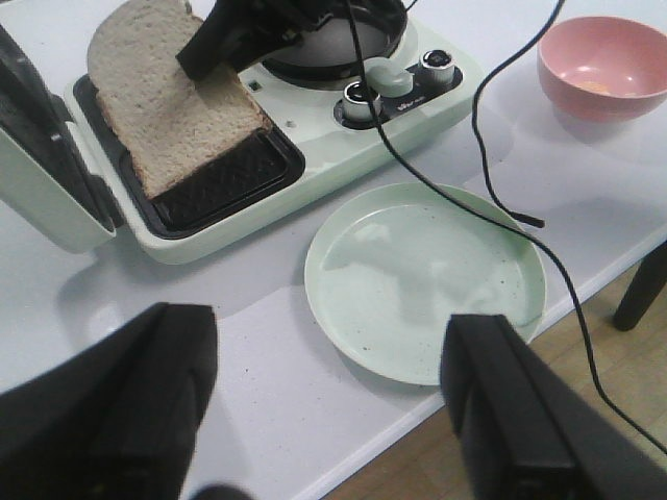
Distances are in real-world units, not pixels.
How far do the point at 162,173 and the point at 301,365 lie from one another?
17.4cm

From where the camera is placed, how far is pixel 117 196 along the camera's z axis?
1.354 ft

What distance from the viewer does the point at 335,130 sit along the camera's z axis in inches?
17.72

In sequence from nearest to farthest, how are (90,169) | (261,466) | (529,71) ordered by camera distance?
(261,466)
(90,169)
(529,71)

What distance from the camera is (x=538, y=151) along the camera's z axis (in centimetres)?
50.4

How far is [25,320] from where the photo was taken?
0.42 meters

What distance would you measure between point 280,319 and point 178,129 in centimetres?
16.4

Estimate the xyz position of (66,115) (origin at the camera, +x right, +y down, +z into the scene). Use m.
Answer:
(-0.240, -0.100, 0.461)

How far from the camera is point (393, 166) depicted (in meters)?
0.50

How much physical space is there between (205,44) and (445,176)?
0.839 ft

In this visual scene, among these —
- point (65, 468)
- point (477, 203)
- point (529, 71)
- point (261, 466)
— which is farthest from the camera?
point (529, 71)

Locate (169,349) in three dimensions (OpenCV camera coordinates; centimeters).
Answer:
(-3.0, 2.3, 9.4)

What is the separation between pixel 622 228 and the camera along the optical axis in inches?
17.47

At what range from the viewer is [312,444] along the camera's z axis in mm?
350

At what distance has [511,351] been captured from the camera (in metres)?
0.10

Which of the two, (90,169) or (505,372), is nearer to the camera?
(505,372)

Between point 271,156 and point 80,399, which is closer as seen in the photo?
point 80,399

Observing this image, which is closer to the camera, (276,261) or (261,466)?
(261,466)

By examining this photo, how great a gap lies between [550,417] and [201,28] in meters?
0.32

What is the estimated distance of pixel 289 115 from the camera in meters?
0.47

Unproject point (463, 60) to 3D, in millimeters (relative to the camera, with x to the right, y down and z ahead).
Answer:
(125, -162, 500)

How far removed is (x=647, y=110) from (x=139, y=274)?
0.48 meters

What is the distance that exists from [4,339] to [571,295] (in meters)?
0.45
